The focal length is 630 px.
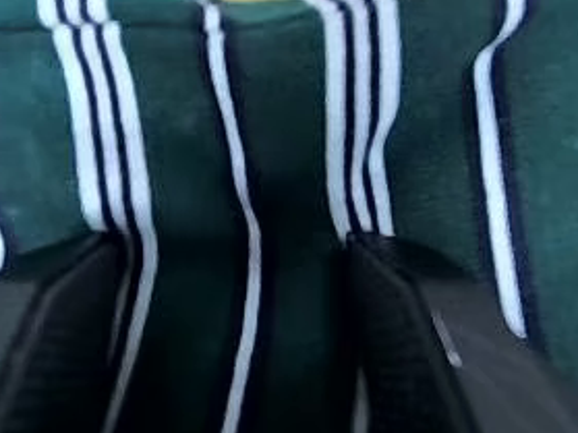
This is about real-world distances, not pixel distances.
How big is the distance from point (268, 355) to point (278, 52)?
0.047 m

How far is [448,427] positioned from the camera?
6.5 cm

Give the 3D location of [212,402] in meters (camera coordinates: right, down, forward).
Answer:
(-0.011, 0.026, 0.088)

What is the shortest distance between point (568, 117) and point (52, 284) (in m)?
0.075

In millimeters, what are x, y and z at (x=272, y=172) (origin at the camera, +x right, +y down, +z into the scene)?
(-3, -7, 99)

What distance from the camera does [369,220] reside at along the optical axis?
0.335ft

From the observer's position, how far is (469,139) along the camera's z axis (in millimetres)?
99

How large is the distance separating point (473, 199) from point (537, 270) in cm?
1.3

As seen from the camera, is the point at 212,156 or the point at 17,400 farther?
the point at 212,156

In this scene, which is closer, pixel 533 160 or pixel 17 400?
pixel 17 400

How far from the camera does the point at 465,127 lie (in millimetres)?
99

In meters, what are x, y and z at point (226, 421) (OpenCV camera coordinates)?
(-0.009, 0.028, 0.087)

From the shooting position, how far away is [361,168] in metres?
0.103

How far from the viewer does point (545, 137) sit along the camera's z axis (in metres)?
0.098

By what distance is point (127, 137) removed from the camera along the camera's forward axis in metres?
0.094

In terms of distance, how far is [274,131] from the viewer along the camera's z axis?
0.099 meters

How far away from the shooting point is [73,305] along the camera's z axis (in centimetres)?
7.5

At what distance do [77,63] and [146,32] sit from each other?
12 millimetres

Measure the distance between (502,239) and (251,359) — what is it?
41mm

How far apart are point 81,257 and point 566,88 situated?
0.240 feet
